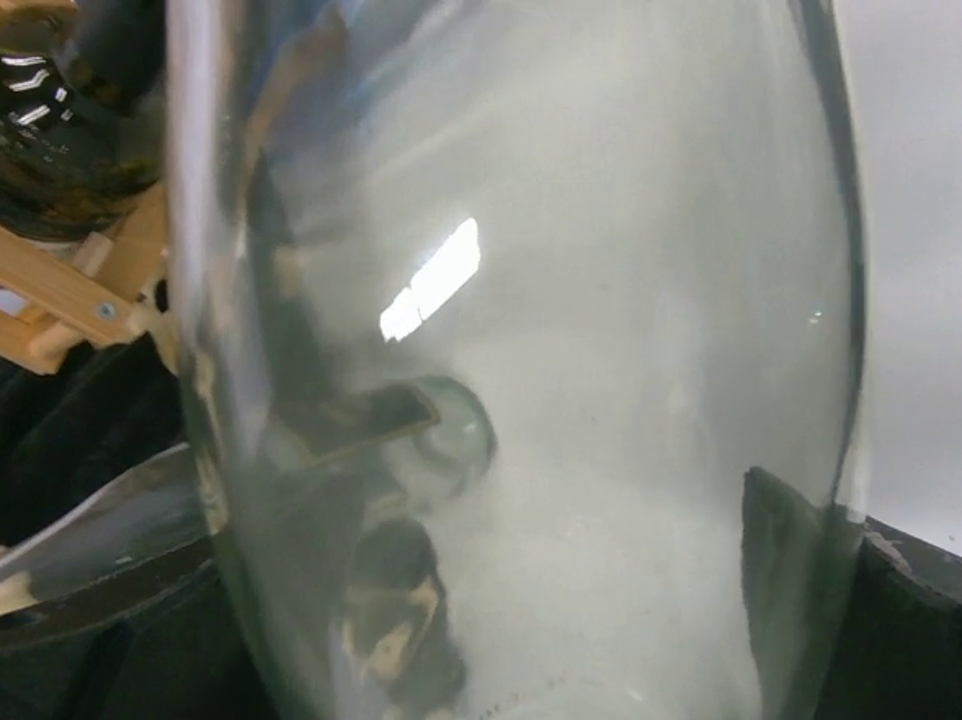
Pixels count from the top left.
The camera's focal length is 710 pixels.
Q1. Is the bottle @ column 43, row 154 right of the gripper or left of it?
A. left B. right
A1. A

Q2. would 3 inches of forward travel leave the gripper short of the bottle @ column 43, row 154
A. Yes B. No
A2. A

